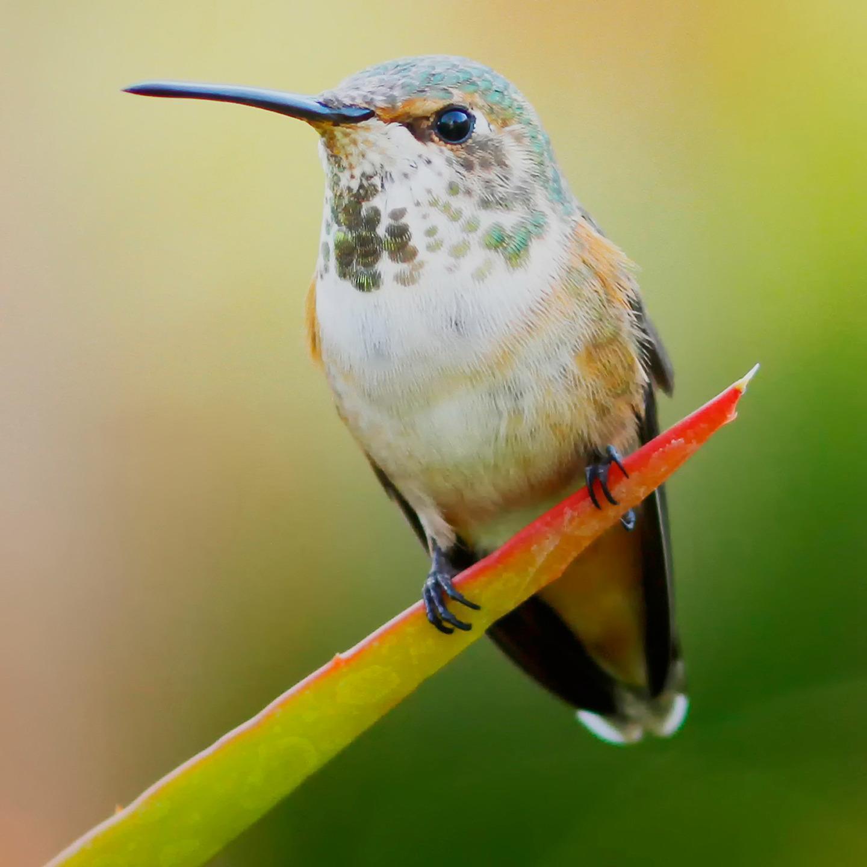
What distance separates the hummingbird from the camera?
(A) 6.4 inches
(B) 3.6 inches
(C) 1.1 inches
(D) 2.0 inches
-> (B)
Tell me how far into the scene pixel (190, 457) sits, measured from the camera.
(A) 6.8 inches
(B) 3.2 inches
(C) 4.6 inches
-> (C)
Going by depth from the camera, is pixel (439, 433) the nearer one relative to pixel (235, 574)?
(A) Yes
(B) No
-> (A)
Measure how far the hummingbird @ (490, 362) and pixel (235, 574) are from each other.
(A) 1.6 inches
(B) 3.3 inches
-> (A)
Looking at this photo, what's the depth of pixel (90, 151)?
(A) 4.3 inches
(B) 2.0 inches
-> (A)
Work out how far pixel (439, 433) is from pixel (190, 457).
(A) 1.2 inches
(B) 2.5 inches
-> (A)
